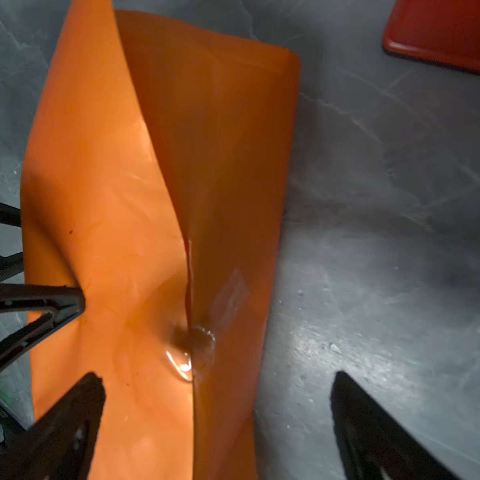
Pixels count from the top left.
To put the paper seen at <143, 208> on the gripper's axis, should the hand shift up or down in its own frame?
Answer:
up
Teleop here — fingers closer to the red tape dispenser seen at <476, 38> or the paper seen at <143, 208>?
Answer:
paper
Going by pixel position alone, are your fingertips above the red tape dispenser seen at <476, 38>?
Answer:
no
